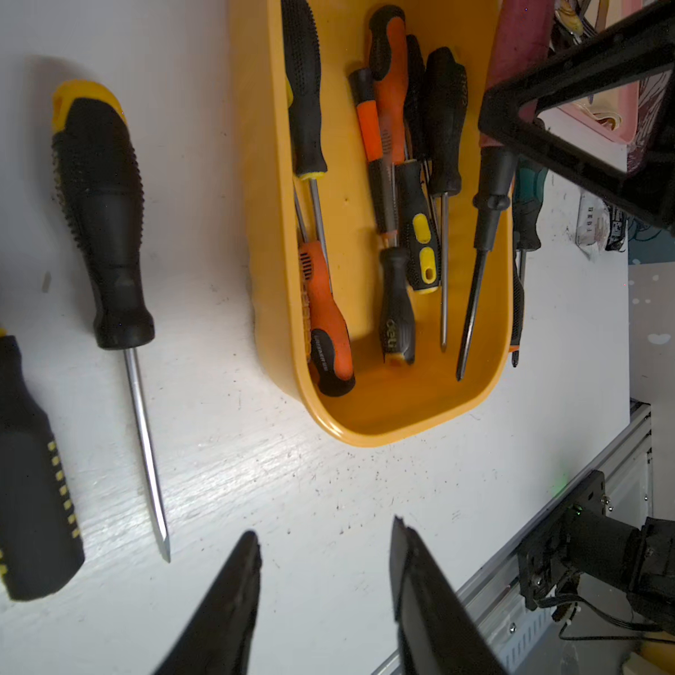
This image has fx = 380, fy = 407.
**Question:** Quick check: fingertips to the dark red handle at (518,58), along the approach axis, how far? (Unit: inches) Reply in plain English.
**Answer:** To be level with the dark red handle at (518,58), the gripper must still advance 4.4 in.

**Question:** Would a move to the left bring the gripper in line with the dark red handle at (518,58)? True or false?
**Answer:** False.

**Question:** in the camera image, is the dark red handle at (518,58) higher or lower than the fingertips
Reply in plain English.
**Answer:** In the camera image, the dark red handle at (518,58) appears higher than the fingertips.

